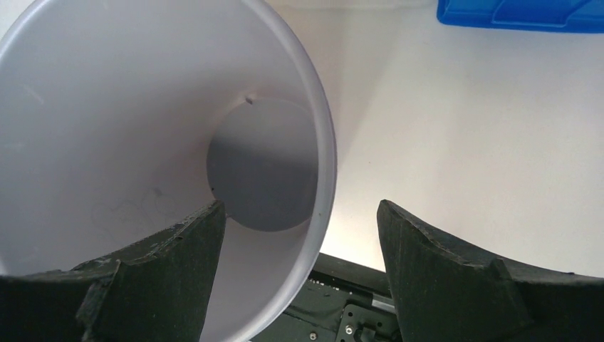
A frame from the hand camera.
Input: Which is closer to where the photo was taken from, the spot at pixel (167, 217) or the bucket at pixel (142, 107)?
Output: Pretty sure it's the bucket at pixel (142, 107).
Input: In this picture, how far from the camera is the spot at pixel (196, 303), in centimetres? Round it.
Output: The camera is 11 cm from the spot at pixel (196, 303).
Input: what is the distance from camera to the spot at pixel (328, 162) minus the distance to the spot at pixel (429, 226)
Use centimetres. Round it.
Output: The spot at pixel (328, 162) sits 5 cm further back.
